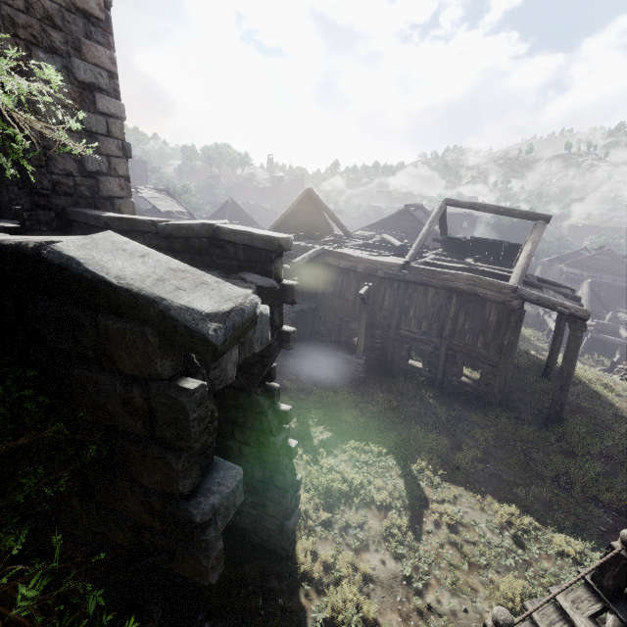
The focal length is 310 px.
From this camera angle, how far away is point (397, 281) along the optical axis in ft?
49.3

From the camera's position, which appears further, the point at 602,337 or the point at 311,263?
the point at 602,337

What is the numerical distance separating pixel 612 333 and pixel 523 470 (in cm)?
2579

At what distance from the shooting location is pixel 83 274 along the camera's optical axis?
1790 millimetres

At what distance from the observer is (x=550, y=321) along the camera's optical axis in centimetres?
3022

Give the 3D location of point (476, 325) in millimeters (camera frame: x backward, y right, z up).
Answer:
(-13453, 7000, -526)

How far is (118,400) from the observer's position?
204 centimetres

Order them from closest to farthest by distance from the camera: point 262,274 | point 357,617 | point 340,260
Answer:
1. point 262,274
2. point 357,617
3. point 340,260

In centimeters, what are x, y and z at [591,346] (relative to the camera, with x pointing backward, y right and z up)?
(-2825, 2503, -296)

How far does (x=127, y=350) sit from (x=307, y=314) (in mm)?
16429

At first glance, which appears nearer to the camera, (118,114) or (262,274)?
(262,274)

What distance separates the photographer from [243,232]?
16.3 ft

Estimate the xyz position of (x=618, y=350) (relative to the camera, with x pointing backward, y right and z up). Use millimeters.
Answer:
(-25719, 25036, -3014)

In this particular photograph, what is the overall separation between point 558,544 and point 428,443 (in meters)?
4.04

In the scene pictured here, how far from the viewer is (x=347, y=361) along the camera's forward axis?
1705 centimetres

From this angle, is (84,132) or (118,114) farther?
(118,114)

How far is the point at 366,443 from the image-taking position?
36.4ft

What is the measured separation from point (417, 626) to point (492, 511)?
399 centimetres

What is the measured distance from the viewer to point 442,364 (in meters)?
14.4

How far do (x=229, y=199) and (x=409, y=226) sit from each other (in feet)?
73.4

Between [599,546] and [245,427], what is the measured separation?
9.64 meters

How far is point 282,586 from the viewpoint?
651 centimetres

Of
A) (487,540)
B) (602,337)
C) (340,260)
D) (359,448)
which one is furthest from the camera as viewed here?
(602,337)
